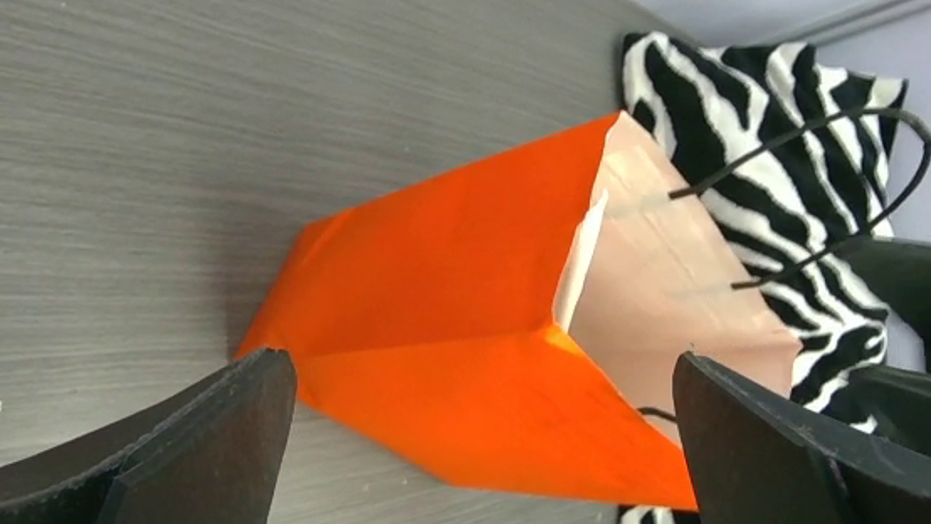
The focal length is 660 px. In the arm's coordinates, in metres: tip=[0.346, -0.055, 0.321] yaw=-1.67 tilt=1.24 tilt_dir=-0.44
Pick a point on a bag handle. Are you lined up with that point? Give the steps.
Bag handle: pixel (752, 284)
Spot straight below the gripper: (98, 399)
Error right in the picture ≈ 0.241 m
Error up in the picture ≈ 0.059 m
Picture right, in the arm's axes = (cos(yaw), sin(yaw)) = (cos(-1.67), sin(-1.67)) = (-0.099, -0.995)
Picture up, in the arm's axes = (-sin(yaw), cos(yaw)) = (0.995, -0.099)
Move = error right · picture right + error up · picture up = 0.241 · (-0.099, -0.995) + 0.059 · (0.995, -0.099) = (0.035, -0.246) m
New position = tip + move = (0.346, -0.055) + (0.035, -0.246) = (0.381, -0.301) m
Distance to move = √(0.035² + (-0.246)²) = 0.248 m
Lined up (within 0.02 m)? 0.248 ≥ 0.02, so no
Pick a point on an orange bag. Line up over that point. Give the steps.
Orange bag: pixel (422, 304)
Spot straight below the gripper: (98, 399)
Error right in the picture ≈ 0.082 m
Error up in the picture ≈ 0.039 m
Picture right, in the arm's axes = (cos(yaw), sin(yaw)) = (cos(-1.67), sin(-1.67)) = (-0.099, -0.995)
Picture up, in the arm's axes = (-sin(yaw), cos(yaw)) = (0.995, -0.099)
Move = error right · picture right + error up · picture up = 0.082 · (-0.099, -0.995) + 0.039 · (0.995, -0.099) = (0.031, -0.085) m
New position = tip + move = (0.346, -0.055) + (0.031, -0.085) = (0.377, -0.140) m
Distance to move = √(0.031² + (-0.085)²) = 0.090 m
Lined up before moving (within 0.02 m)? 0.090 ≥ 0.02, so no
